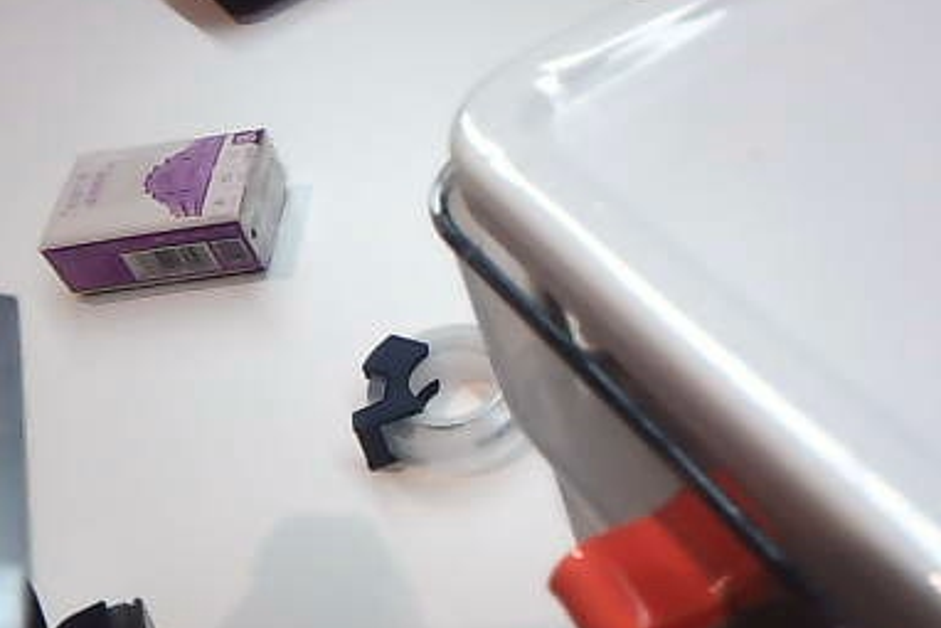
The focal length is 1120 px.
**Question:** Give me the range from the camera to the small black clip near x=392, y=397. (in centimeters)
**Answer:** ~32.1 cm

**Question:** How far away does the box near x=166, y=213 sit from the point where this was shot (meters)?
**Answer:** ~0.385 m

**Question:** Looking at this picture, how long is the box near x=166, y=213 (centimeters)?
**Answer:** ~8.3 cm

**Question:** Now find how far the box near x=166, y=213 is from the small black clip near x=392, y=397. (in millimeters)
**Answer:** ~126 mm

